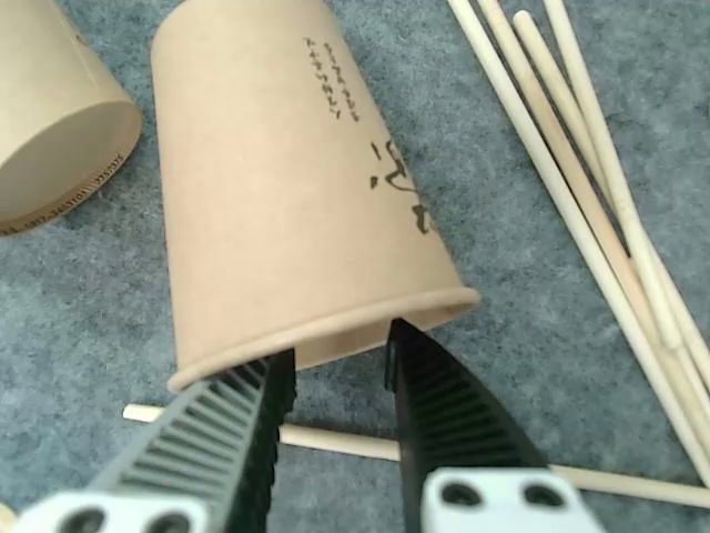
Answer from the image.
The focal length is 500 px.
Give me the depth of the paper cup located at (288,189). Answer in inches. 4.1
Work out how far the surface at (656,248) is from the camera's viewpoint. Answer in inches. 6.9
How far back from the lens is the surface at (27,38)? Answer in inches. 4.8
